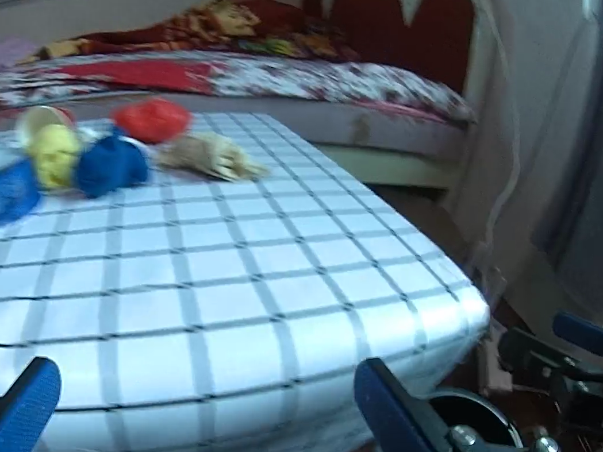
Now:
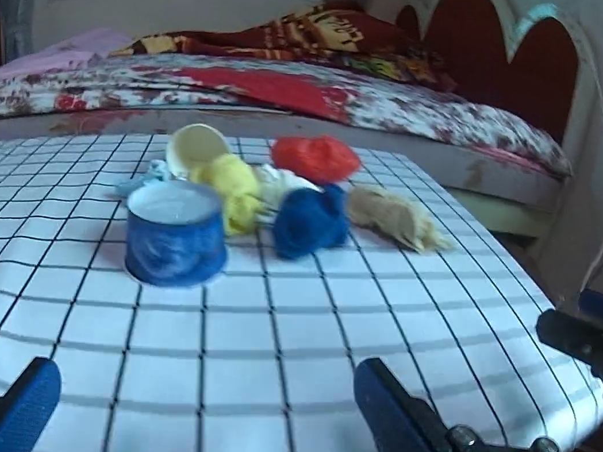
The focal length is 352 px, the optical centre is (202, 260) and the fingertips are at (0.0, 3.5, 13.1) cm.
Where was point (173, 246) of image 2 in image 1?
out of view
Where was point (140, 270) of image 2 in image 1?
out of view
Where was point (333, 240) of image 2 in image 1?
[128, 176]
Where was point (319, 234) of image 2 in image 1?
[107, 170]
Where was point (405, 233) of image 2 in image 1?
[208, 164]
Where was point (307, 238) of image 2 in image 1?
[95, 174]
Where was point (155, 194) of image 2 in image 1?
out of view
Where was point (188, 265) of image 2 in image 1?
[1, 207]
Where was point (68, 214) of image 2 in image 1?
out of view
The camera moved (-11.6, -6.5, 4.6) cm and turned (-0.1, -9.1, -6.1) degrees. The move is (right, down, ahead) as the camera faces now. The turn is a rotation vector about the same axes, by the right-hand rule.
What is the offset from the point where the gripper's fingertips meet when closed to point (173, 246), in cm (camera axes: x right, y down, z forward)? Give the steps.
Match in image 1: out of view, so can't triangulate
Estimated depth ≈ 23.2 cm
Right of the camera = (x − centre x) × depth ÷ focal length = (173 − 202) × 23.2 ÷ 352 = -1.9 cm
Down from the camera = (y − centre y) × depth ÷ focal length = (246 − 260) × 23.2 ÷ 352 = -0.9 cm
Offset = (right, down, depth) − fingertips = (-1.9, -0.9, 23.2) − (0.0, 3.5, 13.1) = (-1.9, -4.4, 10.1) cm
If I closed now, would that point be between the fingertips? no
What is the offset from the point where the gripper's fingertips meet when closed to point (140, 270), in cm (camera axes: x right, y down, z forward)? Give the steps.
Match in image 1: out of view, so can't triangulate
Estimated depth ≈ 25.1 cm
Right of the camera = (x − centre x) × depth ÷ focal length = (140 − 202) × 25.1 ÷ 352 = -4.4 cm
Down from the camera = (y − centre y) × depth ÷ focal length = (270 − 260) × 25.1 ÷ 352 = 0.7 cm
Offset = (right, down, depth) − fingertips = (-4.4, 0.7, 25.1) − (0.0, 3.5, 13.1) = (-4.4, -2.8, 12.0) cm
If I closed now, would that point be between the fingertips? no
